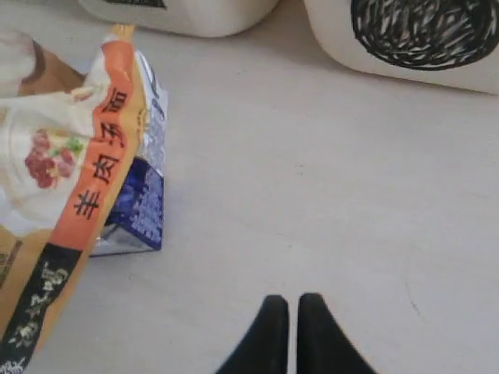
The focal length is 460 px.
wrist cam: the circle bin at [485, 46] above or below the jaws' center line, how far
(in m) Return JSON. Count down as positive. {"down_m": -0.066}
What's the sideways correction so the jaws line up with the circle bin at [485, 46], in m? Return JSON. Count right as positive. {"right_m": 0.088}
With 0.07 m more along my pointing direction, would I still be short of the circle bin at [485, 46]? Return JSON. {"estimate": true}
